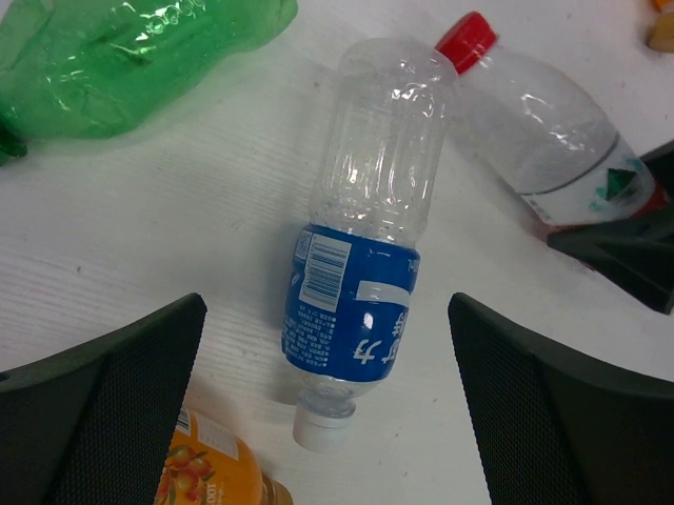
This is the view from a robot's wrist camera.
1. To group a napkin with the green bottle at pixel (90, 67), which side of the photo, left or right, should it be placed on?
left
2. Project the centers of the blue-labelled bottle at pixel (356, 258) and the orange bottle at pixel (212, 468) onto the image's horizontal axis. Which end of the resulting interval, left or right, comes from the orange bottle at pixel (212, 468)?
left
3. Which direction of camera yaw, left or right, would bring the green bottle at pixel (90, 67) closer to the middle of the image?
left
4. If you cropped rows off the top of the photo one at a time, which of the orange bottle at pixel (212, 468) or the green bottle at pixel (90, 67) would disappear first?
the green bottle
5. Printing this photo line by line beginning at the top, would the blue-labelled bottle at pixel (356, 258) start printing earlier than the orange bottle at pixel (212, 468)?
yes
